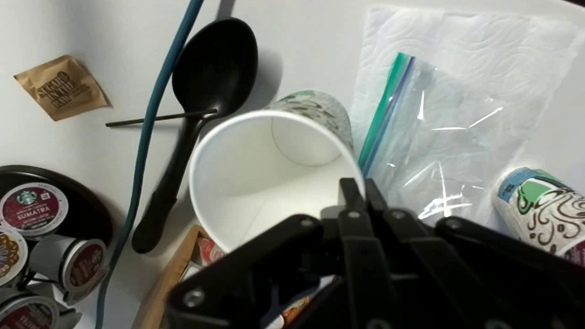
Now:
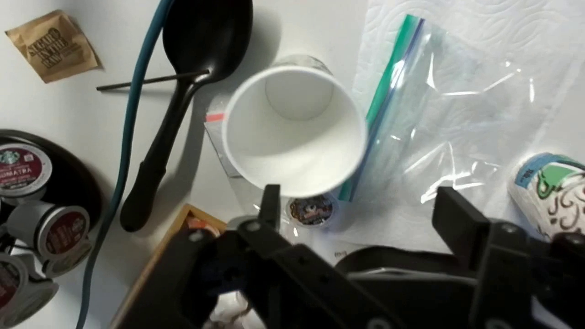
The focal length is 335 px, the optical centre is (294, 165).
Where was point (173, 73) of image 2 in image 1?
[182, 111]
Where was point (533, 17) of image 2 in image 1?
[512, 52]
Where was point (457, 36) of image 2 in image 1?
[444, 70]
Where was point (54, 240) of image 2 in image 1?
[76, 273]
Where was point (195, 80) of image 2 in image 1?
[204, 116]
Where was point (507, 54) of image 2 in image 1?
[489, 84]
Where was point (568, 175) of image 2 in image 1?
[545, 192]
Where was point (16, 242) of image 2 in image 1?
[36, 275]
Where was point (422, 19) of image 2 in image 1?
[413, 57]
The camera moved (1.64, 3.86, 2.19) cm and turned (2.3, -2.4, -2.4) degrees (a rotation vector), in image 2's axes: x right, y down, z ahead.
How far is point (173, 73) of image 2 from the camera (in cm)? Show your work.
In image 1: (182, 111)
Lens distortion: small
Without the rotation = (182, 111) rotated by (-2.3, 2.4, 2.4) degrees = (200, 121)
Disparity in y = 121 - 73 = 48 px
Pixels from centre = 121 - 165 = -44 px
Depth = (focal length × move down - pixels from centre × move ahead) / disparity = (335 × 3.86 - (-44) × 2.19) / 48 = (1293.1 - (-96.36)) / 48 = 1389.46 / 48 = 28.9 cm
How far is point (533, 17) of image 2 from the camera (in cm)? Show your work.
In image 1: (512, 52)
Lens distortion: small
Without the rotation = (512, 52) rotated by (-2.3, 2.4, 2.4) degrees = (534, 73)
Disparity in y = 73 - 17 = 56 px
Pixels from centre = 73 - 165 = -92 px
Depth = (focal length × move down - pixels from centre × move ahead) / disparity = (335 × 3.86 - (-92) × 2.19) / 56 = (1293.1 - (-201.48)) / 56 = 1494.58 / 56 = 26.7 cm
